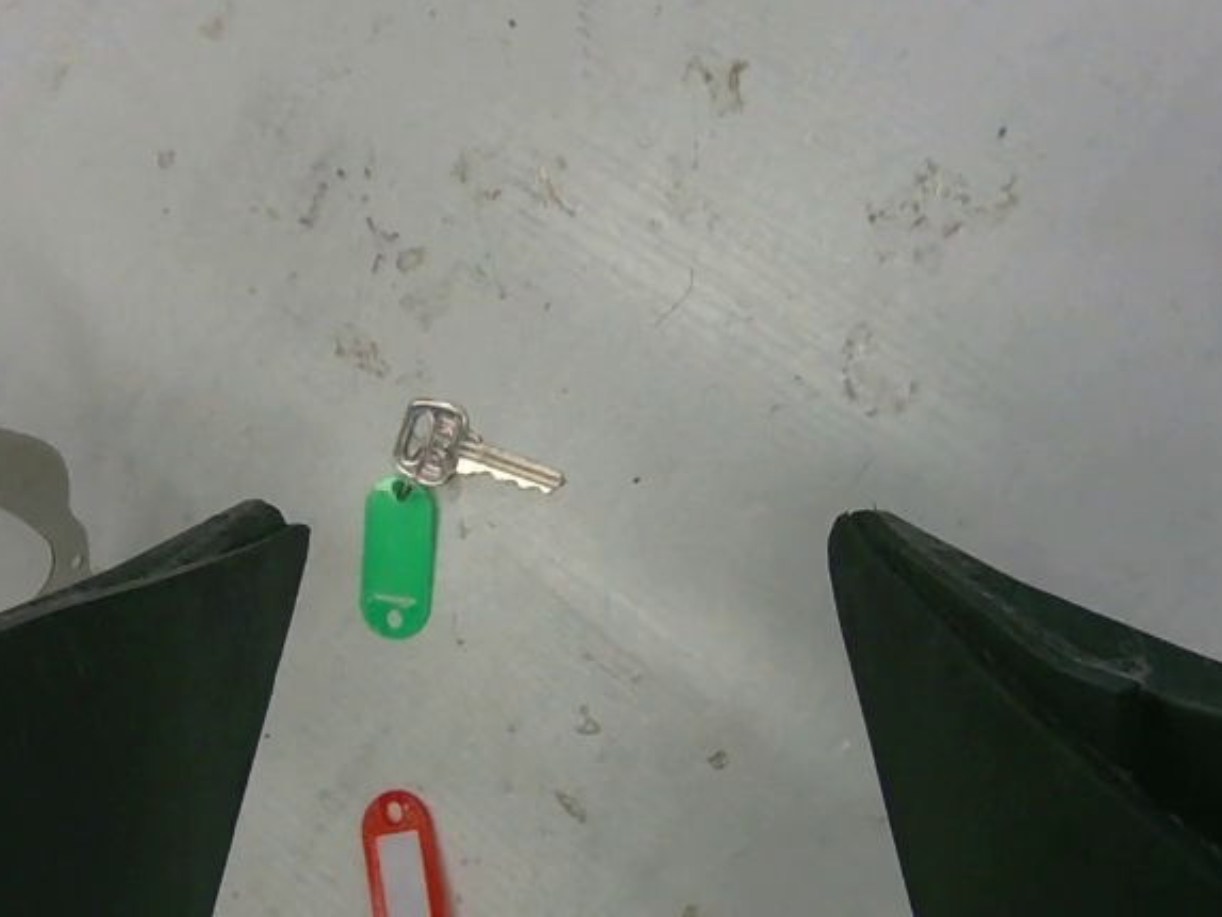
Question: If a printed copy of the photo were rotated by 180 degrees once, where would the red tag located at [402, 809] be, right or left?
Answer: right

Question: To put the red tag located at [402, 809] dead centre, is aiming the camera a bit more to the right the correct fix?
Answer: no

